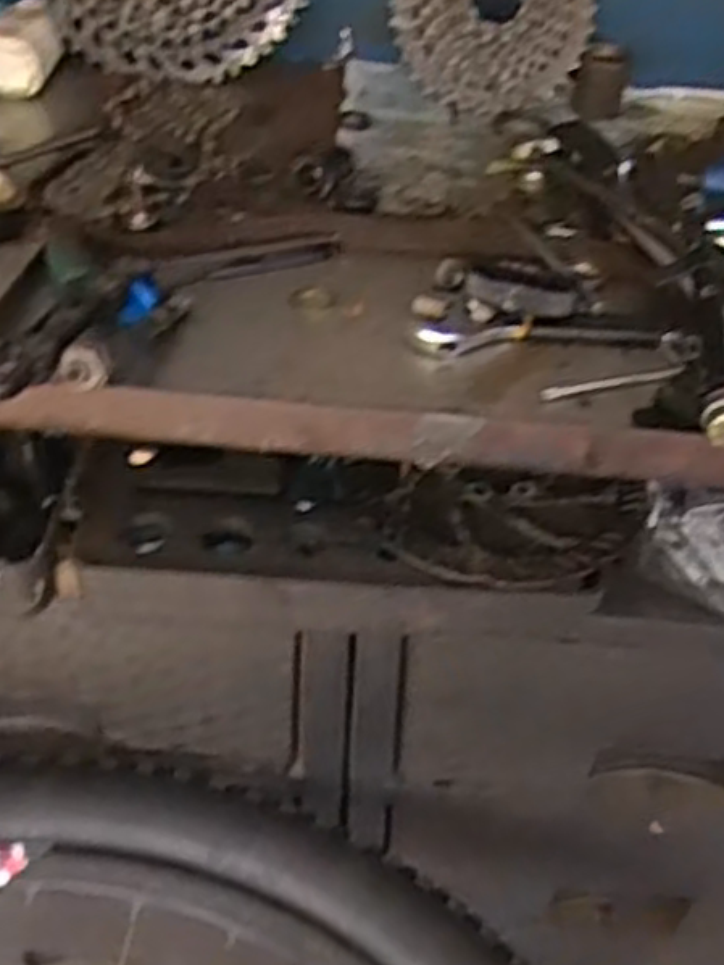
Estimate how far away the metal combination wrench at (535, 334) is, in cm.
49.8
